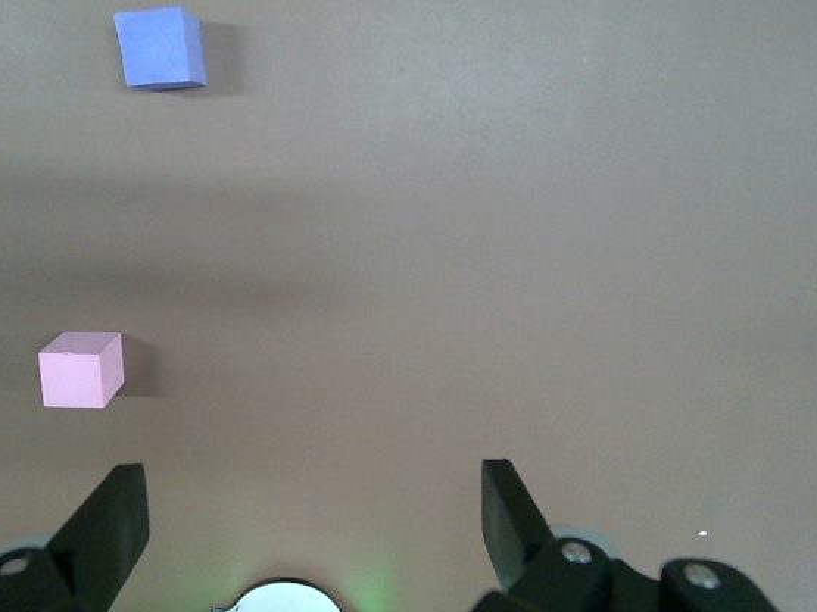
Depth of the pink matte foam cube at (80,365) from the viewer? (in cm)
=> I'd estimate 56.0 cm.
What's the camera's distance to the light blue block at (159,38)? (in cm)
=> Approximately 48.9 cm.
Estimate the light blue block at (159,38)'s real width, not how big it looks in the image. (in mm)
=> About 67 mm, judging by the image.
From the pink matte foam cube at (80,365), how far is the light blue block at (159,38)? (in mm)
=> Estimated: 321 mm.
